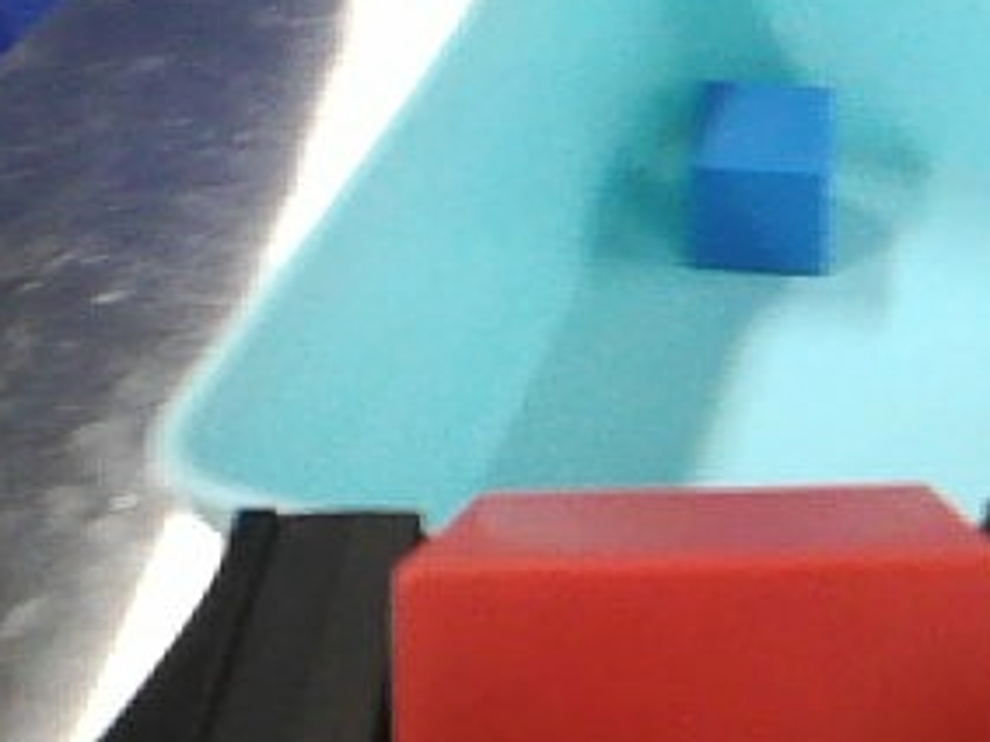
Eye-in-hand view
Can you see whether the blue cube at (760, 173) or the red cube at (708, 722) is farther from the camera?
a: the red cube
b: the blue cube
b: the blue cube
Measure the straight-line distance from the red cube at (708, 722) to the blue cube at (760, 173).
a: 25.0 in
b: 12.5 in
b: 12.5 in
Planning a pinch grasp on the blue cube at (760, 173): how wide is it?
a: 0.4 in
b: 0.7 in
c: 0.2 in
d: 1.3 in
d: 1.3 in
how big is the blue cube at (760, 173) lengthwise
a: 0.9 in
b: 3.7 in
c: 1.8 in
c: 1.8 in
